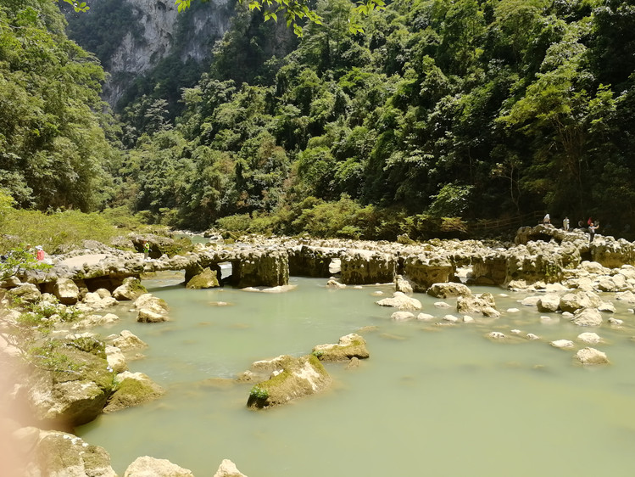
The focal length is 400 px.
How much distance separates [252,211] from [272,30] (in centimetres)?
4165

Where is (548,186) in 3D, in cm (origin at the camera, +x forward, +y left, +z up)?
(1740, -1000, 225)

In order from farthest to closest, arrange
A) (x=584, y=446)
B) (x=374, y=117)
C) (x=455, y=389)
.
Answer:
(x=374, y=117), (x=455, y=389), (x=584, y=446)

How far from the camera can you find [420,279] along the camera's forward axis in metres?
11.5

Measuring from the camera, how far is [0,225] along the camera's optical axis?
32.1 feet

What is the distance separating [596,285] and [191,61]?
80781 mm

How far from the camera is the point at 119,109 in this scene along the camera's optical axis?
251 feet

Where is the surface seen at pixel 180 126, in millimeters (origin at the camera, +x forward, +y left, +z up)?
(60802, 20736, 16829)

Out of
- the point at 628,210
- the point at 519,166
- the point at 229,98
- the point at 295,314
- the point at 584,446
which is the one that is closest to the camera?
the point at 584,446

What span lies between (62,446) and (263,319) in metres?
5.88

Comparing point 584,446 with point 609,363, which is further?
point 609,363

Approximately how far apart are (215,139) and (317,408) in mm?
45214

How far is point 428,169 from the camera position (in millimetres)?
22103

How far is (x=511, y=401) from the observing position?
4.87 meters

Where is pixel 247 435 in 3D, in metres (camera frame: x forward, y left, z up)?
(4.08, 0.70, -2.00)

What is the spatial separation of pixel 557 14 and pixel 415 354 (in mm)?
22652

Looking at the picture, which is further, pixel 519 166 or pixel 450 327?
pixel 519 166

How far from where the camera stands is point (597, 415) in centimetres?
452

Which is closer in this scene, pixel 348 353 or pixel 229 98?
pixel 348 353

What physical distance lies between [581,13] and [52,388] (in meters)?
26.1

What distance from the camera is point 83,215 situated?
17.2m

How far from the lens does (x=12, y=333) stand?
342cm

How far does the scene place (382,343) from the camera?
6952 millimetres
